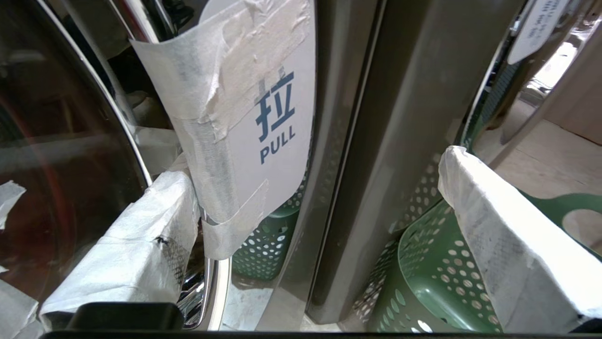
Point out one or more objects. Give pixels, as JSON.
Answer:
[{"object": "laundry basket", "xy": [423, 278]}]

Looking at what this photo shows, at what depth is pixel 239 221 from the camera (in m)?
0.131
